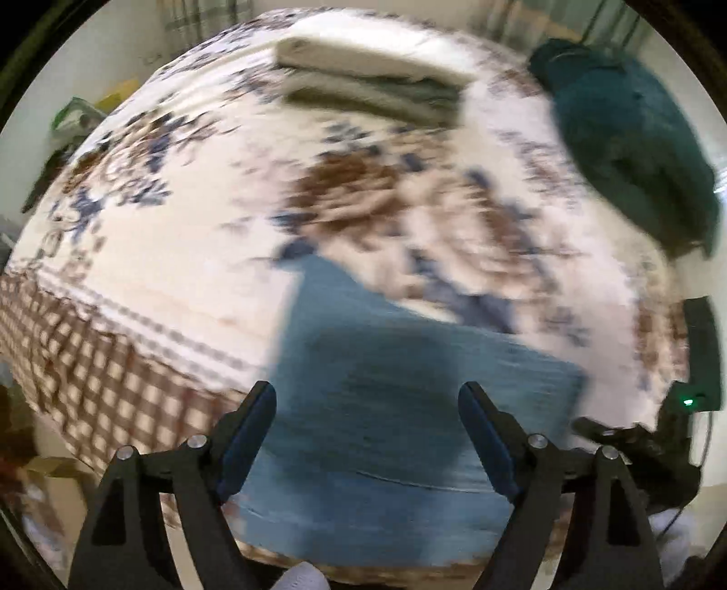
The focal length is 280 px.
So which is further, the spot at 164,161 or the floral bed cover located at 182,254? spot at 164,161
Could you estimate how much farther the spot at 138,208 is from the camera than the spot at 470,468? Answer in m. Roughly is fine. 0.04
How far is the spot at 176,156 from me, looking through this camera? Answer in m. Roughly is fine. 0.29
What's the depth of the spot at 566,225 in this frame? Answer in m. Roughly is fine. 0.35
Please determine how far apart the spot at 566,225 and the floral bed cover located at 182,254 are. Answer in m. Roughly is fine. 0.53
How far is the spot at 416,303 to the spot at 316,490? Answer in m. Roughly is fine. 0.19
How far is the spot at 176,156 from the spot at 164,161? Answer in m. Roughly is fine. 0.02
